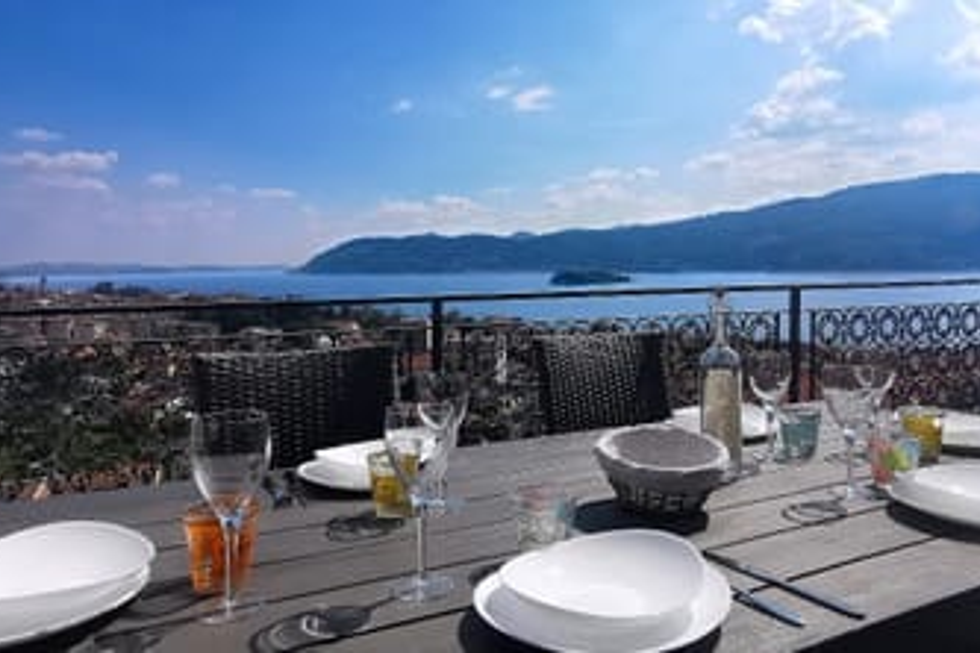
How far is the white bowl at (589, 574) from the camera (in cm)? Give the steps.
Edge pixels: (498, 574), (703, 574)
True size ≈ 24.0 cm
Size in the image = 703 - 498 = 205 px
Focal length ≈ 780 px
Depth = focal length · true size / size in the image = 780 · 24.0 / 205 = 91.3 cm
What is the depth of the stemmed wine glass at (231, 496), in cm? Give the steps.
Edge pixels: (230, 410), (230, 620)
True size ≈ 25.9 cm
Size in the image = 620 - 410 = 210 px
Depth = focal length · true size / size in the image = 780 · 25.9 / 210 = 96.2 cm
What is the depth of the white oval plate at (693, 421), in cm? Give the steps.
Edge pixels: (670, 421), (766, 421)
True size ≈ 22.6 cm
Size in the image = 766 - 670 = 96 px
Depth = focal length · true size / size in the image = 780 · 22.6 / 96 = 183.6 cm
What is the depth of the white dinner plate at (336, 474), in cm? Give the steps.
Edge pixels: (294, 471), (369, 480)
True size ≈ 13.4 cm
Size in the image = √((369 - 294)² + (480 - 471)²) = 76 px
Depth = focal length · true size / size in the image = 780 · 13.4 / 76 = 137.5 cm
